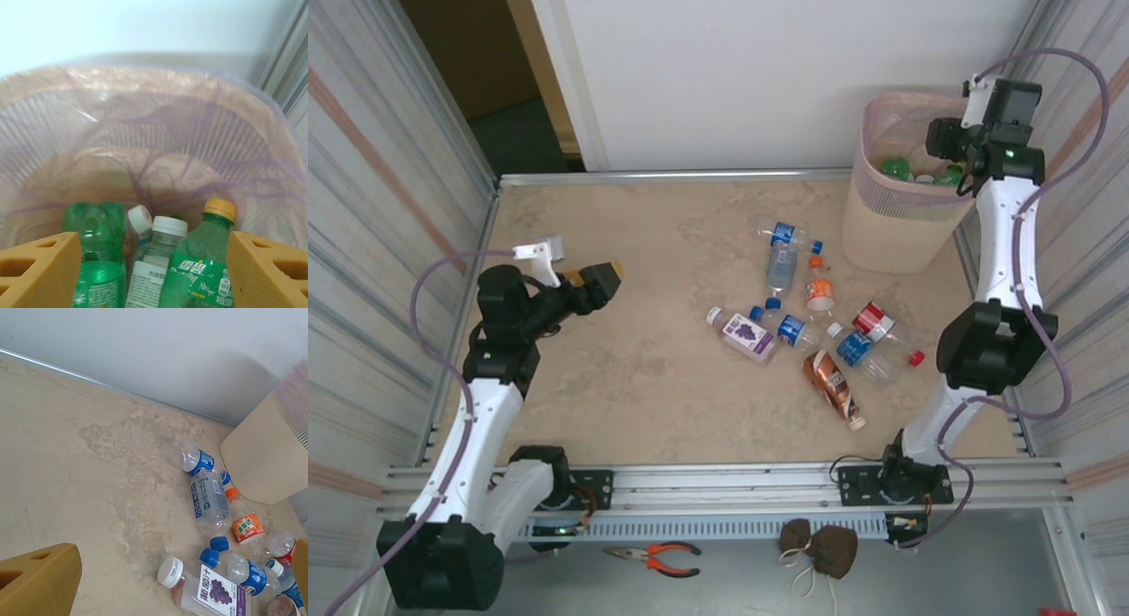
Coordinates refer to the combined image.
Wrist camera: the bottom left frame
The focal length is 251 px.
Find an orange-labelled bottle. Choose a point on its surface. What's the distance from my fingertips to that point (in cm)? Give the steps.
Where the fingertips would meet: pixel (184, 551), depth: about 9.4 cm
Orange-labelled bottle: pixel (245, 527), depth: about 49.9 cm
Ahead = object depth - fingertip depth = 49.9 - 9.4 = 40.5 cm
Right of the fingertips: about 12.7 cm
Down from the fingertips: about 10.0 cm
Total distance = sqrt(ahead^2 + right^2 + down^2) = sqrt(40.5^2 + 12.7^2 + 10.0^2) = 43.6 cm
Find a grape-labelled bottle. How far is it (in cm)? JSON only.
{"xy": [214, 595], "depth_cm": 35.7}
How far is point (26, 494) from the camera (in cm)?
32.0
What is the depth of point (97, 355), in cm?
59.7
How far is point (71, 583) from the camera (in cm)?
8.8
